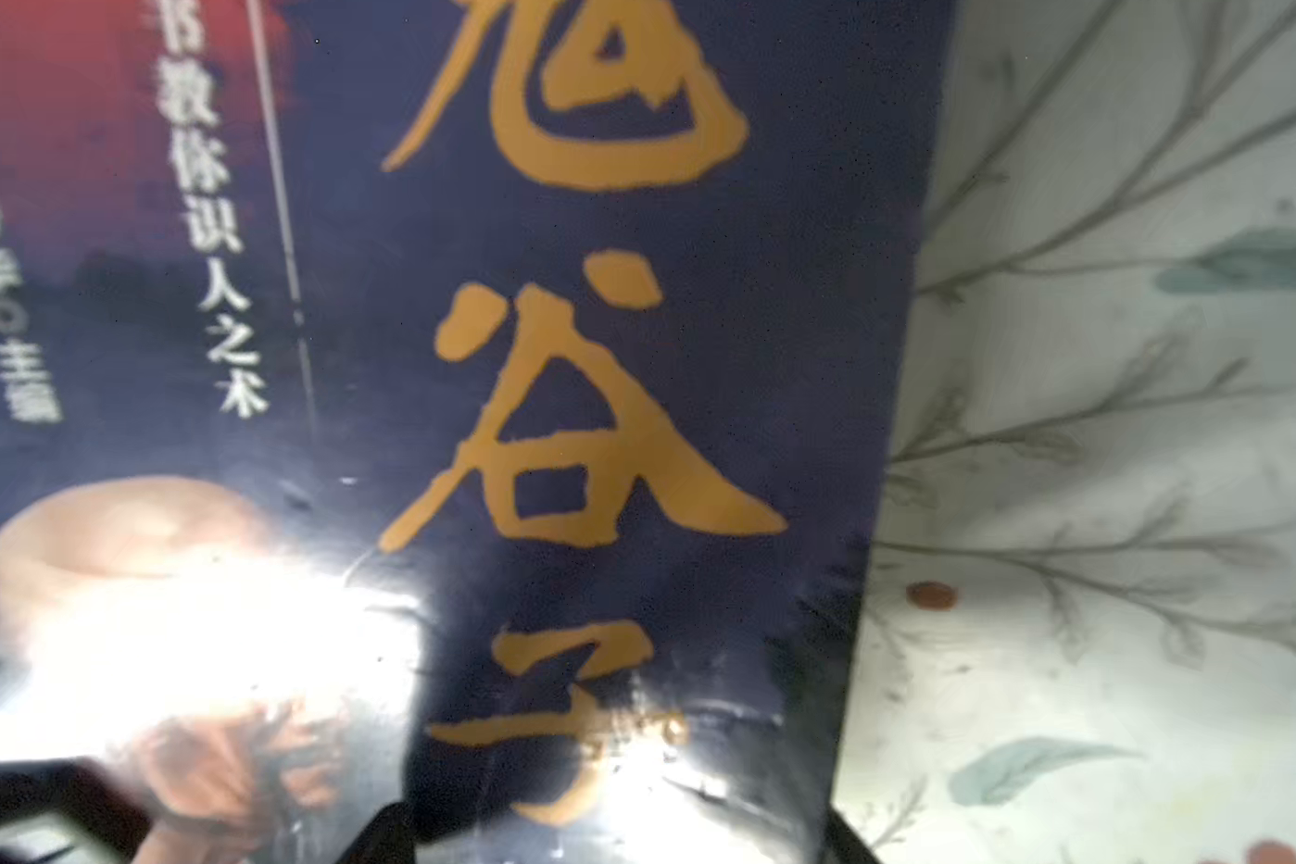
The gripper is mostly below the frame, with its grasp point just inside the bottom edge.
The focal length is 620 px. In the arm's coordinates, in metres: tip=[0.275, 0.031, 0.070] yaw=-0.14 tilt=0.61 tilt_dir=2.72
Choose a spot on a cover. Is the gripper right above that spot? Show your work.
Cover: at (520, 425)
Where the gripper would land: (615, 843)
Offset right in the image ≈ -0.006 m
Offset up in the image ≈ 0.062 m
Image right, in the arm's axes = (cos(yaw), sin(yaw)) = (cos(-0.14), sin(-0.14)) = (0.990, -0.140)
Image up, in the arm's axes = (-sin(yaw), cos(yaw)) = (0.140, 0.990)
Move = offset right · image right + offset up · image up = -0.006 · (0.990, -0.140) + 0.062 · (0.140, 0.990) = (0.003, 0.062) m
Goal = tip + move = (0.275, 0.031) + (0.003, 0.062) = (0.278, 0.093) m
Distance to move = √(0.003² + 0.062²) = 0.062 m
Lined up (within 0.02 m)? 0.062 ≥ 0.02, so no
